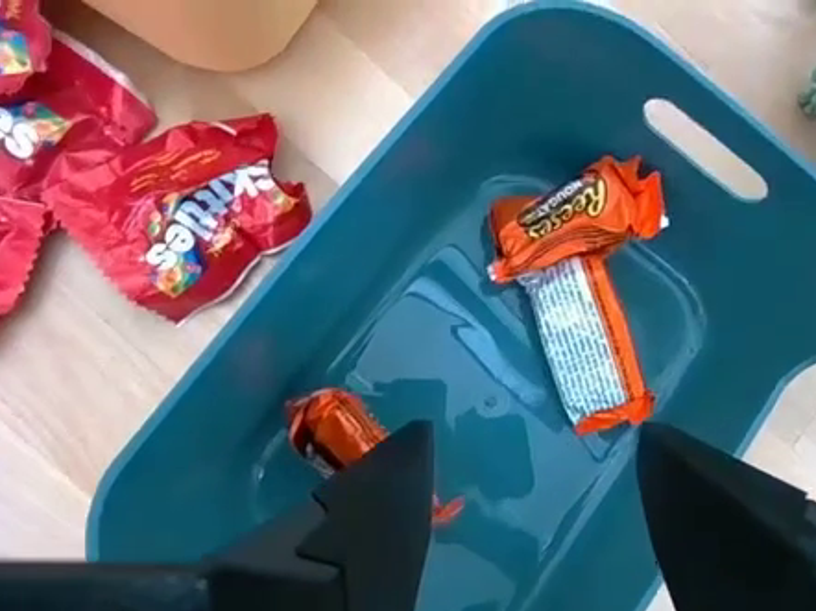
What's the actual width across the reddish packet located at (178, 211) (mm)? Looks like 64 mm.
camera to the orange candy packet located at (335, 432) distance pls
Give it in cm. 19.8 cm, roughly.
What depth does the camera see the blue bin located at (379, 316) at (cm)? I'd say 22.5 cm.
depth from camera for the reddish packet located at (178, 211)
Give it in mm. I'd estimate 204 mm.
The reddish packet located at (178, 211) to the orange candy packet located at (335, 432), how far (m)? They're about 0.093 m apart.
